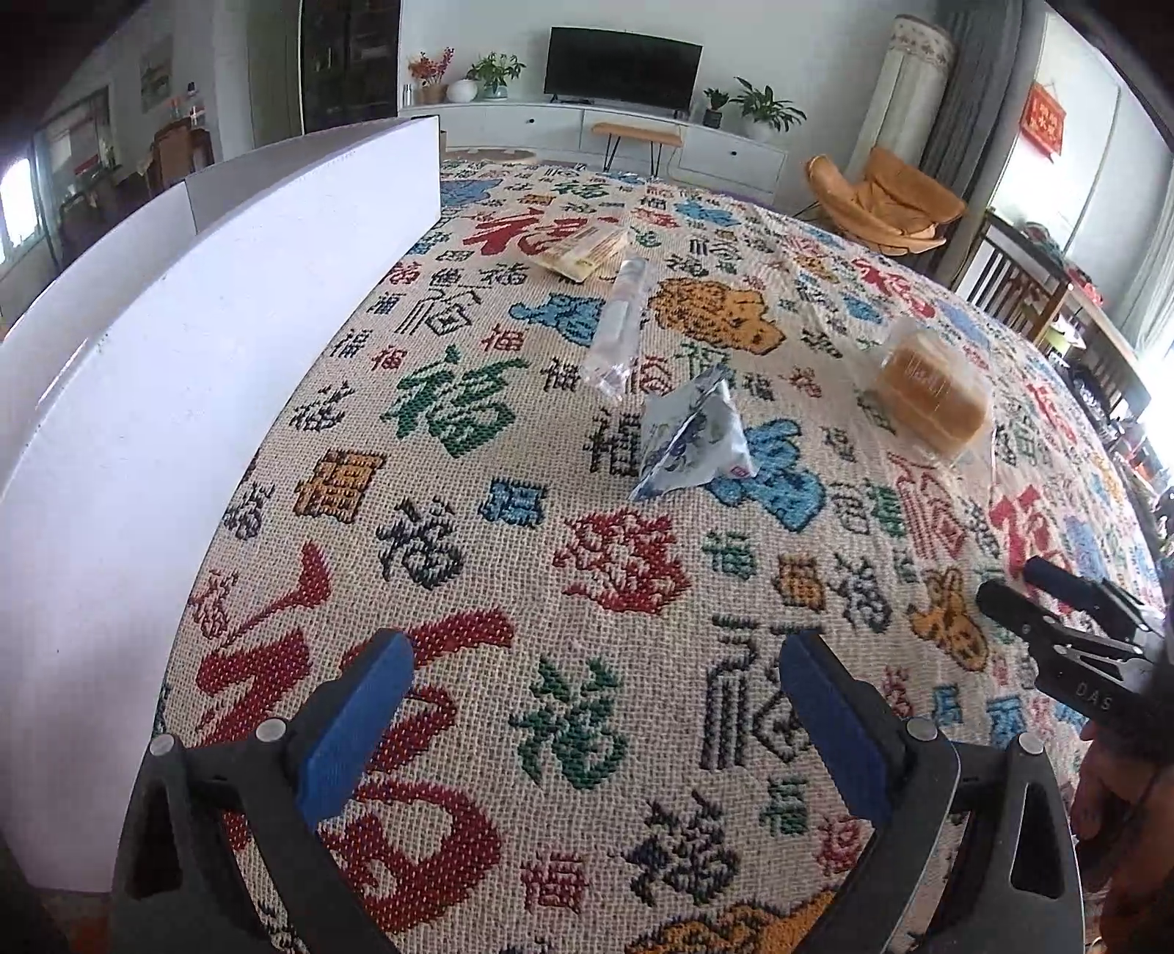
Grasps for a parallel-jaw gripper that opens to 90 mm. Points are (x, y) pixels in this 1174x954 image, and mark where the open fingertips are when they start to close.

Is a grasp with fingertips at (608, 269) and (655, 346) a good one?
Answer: No

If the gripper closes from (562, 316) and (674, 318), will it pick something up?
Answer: Yes

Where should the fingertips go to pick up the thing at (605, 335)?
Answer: [[584, 312], [657, 328]]

